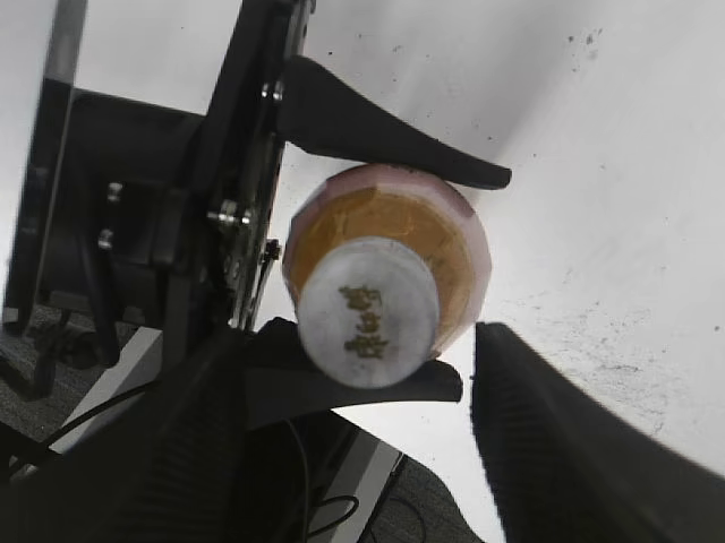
In this image, which is closer: the spot at column 161, row 440 or the spot at column 453, row 319?
Answer:
spot at column 161, row 440
Am I right that the cap at column 365, row 313 is closer to the camera than the spot at column 587, row 171, or not? (Y/N)
Answer:
Y
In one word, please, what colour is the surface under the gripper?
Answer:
White
I'd like the distance from the camera to the spot at column 579, row 361. Use cm. A rough figure will do. Digits only.
Answer:
32
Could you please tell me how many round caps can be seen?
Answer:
Just one.
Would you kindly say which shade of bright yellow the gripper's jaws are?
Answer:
The gripper's jaws are actually black, not yellow.
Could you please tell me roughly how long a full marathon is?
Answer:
About 42.2 kilometres
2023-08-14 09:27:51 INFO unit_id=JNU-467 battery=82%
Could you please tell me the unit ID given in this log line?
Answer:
JNU-467
the depth at the spot at column 204, row 466? Use cm. A rough figure will do. Digits only.
Answer:
9
